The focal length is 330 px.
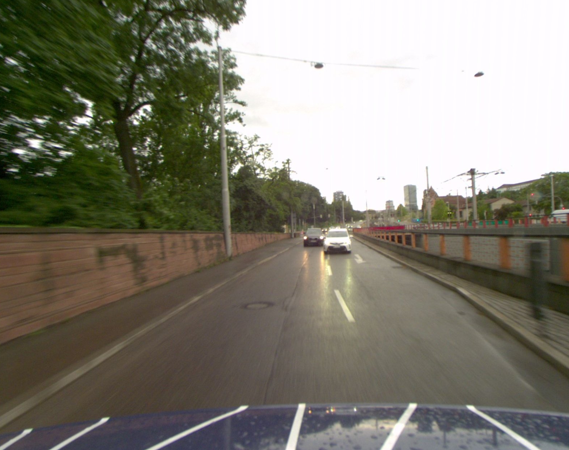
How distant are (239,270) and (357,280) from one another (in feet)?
17.8

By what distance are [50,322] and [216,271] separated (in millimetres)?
8385

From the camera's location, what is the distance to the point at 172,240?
11151 mm

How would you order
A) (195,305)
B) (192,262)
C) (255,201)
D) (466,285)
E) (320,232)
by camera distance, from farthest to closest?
(320,232) > (255,201) > (192,262) > (466,285) > (195,305)

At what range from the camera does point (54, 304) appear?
18.7ft

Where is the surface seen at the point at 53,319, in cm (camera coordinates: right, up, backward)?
(-382, -158, -564)

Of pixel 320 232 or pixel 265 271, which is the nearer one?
pixel 265 271

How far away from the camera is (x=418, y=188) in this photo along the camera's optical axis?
5826 cm

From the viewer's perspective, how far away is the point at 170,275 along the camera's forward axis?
10.5 meters

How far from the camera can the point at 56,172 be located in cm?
971

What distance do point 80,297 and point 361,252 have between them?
689 inches

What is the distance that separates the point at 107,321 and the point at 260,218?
28.1 metres

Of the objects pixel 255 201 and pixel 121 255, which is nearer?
pixel 121 255

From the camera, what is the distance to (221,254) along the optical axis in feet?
55.1

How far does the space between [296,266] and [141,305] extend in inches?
340

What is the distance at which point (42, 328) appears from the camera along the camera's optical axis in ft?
17.7

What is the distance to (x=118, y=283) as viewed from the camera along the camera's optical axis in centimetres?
762

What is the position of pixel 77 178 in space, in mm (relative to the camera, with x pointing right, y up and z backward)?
(-6292, 1376, -10501)

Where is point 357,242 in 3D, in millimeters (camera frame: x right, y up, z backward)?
(7402, -1791, -32510)

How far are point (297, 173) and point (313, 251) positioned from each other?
17.5 meters

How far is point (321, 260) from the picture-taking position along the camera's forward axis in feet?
57.7

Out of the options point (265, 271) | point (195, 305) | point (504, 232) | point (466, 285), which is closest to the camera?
point (195, 305)

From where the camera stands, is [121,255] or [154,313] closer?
[154,313]
